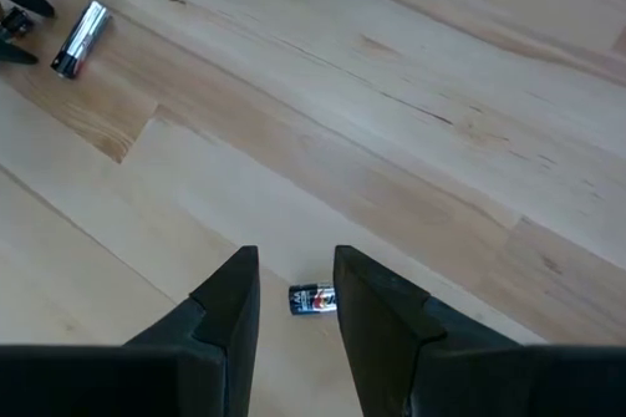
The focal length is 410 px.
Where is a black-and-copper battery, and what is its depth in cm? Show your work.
Position in the image: (91, 24)
Endpoints: (60, 75), (103, 5)
Size in pixels = √((103 − 60)² + (75 − 5)²) = 82 px
Physical size ≈ 5.0 cm
Depth = focal length × physical size ÷ size in pixels = 410 × 5.0 ÷ 82 = 25.0 cm
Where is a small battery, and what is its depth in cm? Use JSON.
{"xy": [313, 298], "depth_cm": 19.1}
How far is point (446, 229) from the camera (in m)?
0.193
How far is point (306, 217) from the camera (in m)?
0.209
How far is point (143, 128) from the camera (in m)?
0.238
